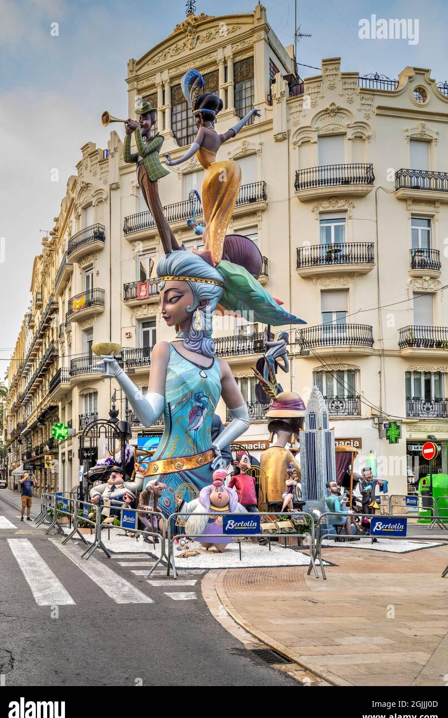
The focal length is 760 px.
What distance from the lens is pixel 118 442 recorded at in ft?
129

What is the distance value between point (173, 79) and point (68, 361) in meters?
17.9

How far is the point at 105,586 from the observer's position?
11.3 m

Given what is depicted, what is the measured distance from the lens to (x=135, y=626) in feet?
27.9

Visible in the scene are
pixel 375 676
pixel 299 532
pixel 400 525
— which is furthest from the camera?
pixel 299 532

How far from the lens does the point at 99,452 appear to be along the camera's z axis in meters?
40.1

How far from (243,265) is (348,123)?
16.7 m

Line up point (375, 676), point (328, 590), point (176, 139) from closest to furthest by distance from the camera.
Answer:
point (375, 676) → point (328, 590) → point (176, 139)

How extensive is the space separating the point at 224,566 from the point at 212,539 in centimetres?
139

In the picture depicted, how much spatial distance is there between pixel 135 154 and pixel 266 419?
17.9 m

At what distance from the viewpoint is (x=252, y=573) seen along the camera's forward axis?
12.7 meters

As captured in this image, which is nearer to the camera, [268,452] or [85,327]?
[268,452]

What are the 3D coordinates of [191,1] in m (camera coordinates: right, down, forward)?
(-1.74, -19.28, 40.89)

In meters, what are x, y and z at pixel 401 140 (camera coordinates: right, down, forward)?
(8.08, -9.91, 34.52)

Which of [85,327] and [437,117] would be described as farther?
[85,327]

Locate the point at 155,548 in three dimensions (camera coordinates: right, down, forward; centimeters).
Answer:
(-140, 391, 1580)

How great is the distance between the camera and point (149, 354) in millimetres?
38091

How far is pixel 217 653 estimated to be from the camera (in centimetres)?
732

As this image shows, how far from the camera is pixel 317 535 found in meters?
12.9

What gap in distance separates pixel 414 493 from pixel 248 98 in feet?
66.7

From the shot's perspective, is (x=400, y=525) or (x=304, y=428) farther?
(x=304, y=428)

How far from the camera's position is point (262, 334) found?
3414cm
